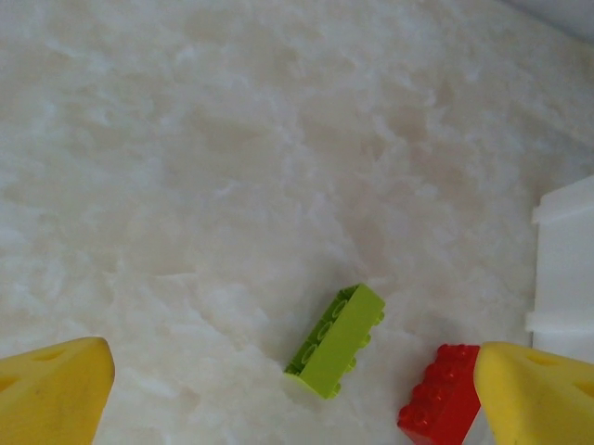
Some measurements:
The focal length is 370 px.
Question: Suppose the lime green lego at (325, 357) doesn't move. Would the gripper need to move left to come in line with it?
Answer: no

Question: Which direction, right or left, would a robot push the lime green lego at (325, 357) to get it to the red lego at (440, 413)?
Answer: right

